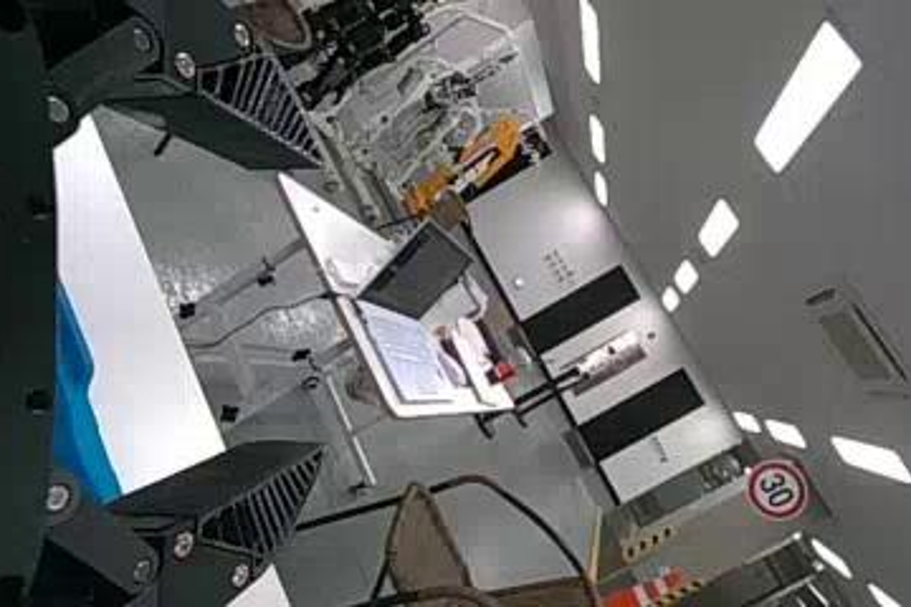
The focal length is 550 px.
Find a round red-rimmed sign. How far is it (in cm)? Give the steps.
Pixel: (778, 491)
Endpoints: (750, 490), (808, 490)
Size in the image = 808 − 750 = 58 px
True size ≈ 46.3 cm
Distance from the camera = focal length × true size ÷ size in the image = 550 × 46.3 ÷ 58 = 439.1 cm
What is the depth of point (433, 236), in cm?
122.2
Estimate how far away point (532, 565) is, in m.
4.00
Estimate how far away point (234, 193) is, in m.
2.66
